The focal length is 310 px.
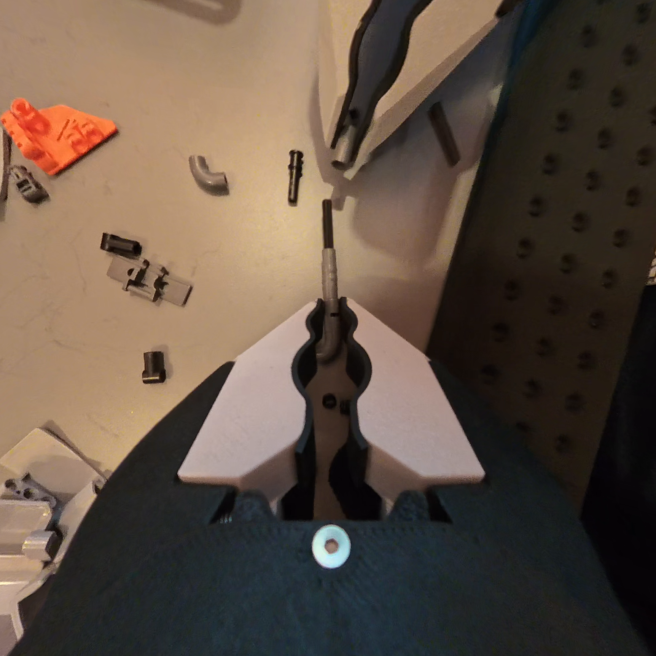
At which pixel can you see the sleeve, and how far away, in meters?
(344, 148), 0.133 meters

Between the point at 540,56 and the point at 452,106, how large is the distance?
4.4 cm

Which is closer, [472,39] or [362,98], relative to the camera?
[472,39]

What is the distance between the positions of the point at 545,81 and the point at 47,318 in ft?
0.885

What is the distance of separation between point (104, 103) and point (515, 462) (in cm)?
22.1

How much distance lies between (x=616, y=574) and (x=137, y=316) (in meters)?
0.294

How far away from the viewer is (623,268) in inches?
5.97

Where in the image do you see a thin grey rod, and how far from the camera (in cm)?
[330,273], 15.5 cm

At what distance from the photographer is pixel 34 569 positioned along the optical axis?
0.468 ft

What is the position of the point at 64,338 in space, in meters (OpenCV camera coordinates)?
(-0.129, 0.006, 0.153)

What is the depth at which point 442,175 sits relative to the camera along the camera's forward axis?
16.6 cm

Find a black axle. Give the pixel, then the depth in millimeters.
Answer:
[326, 222], 158 millimeters

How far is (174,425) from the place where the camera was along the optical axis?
7.4cm

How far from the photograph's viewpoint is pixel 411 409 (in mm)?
78

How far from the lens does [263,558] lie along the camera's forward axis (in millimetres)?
47

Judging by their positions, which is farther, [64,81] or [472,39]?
[64,81]

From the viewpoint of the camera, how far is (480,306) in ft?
0.490

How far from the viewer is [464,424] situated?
0.073m

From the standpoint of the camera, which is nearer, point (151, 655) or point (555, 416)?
point (151, 655)

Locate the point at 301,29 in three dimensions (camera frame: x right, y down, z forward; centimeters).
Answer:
(-1.3, -15.2, 16.1)
